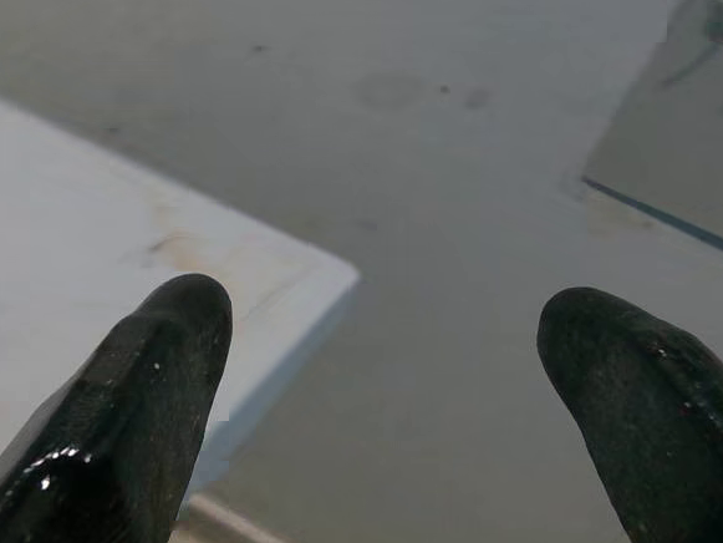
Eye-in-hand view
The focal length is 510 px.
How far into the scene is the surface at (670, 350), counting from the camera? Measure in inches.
2.9 in
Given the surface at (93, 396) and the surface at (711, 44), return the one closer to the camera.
the surface at (93, 396)
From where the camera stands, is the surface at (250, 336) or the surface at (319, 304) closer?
the surface at (250, 336)
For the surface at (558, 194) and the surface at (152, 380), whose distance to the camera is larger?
the surface at (558, 194)
